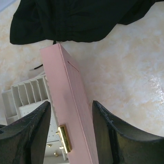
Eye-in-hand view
From the tips of the fingers, how far forward along the approach axis is the black cloth @ (81, 19) in centimetres?

26.1

What lateral offset separates the black cloth @ (81, 19) from the gripper's fingertips in centimetres? Count right as positive.

1.8

